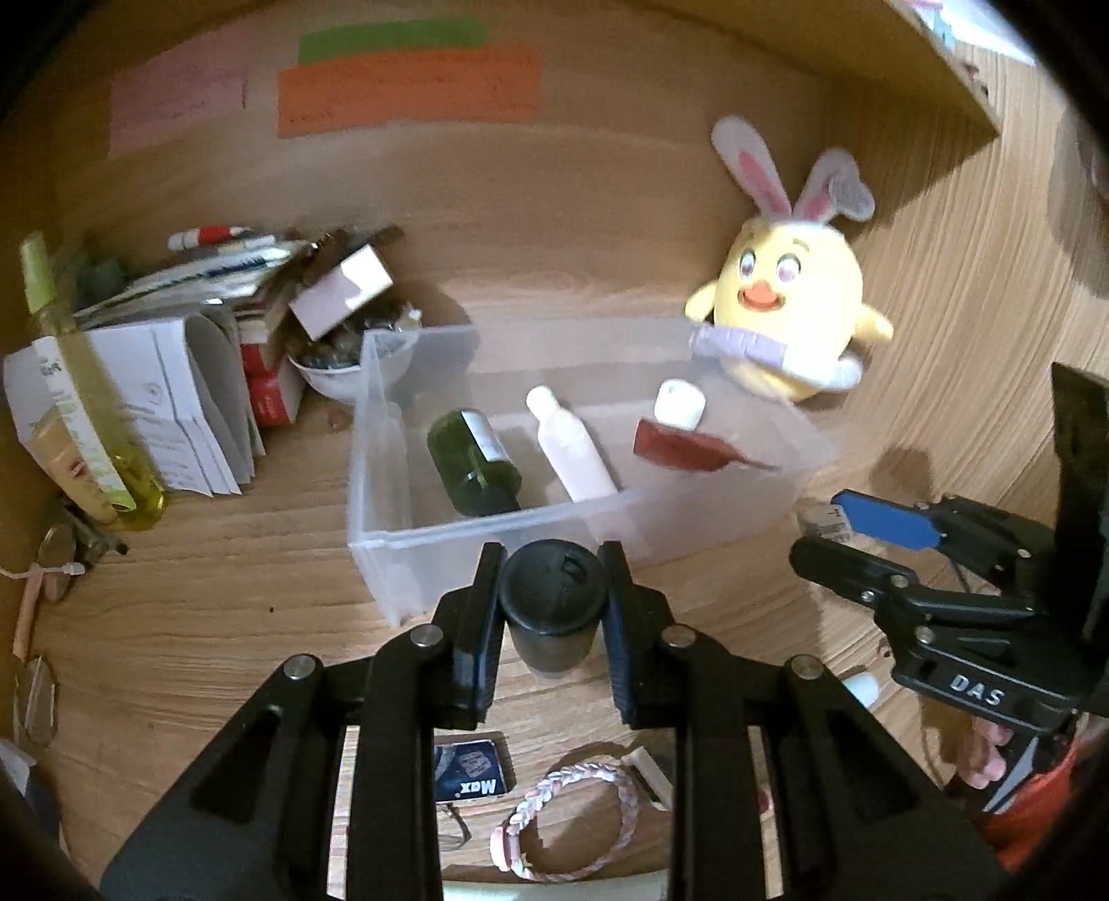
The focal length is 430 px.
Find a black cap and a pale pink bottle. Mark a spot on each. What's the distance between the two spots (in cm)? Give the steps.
Black cap: at (552, 604), depth ≈ 9.8 cm
Pale pink bottle: at (573, 447), depth ≈ 27.8 cm
Offset in the image plane ≈ 4.1 cm
Depth offset = 27.8 − 9.8 = 18.0 cm
Straight-line distance = √(offset in the image plane² + depth offset²) = √(4.1² + 18.0²) = 18.5 cm
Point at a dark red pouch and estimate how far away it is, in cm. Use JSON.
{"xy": [683, 447], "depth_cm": 26.9}
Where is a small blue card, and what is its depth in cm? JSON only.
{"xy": [470, 768], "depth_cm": 13.9}
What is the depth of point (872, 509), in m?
0.16
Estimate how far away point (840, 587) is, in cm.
12.7
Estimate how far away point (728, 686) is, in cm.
6.1
